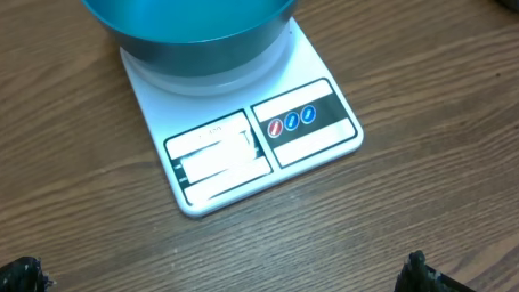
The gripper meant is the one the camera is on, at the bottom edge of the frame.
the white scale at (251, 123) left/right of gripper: Right.
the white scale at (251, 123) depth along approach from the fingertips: 8 inches.
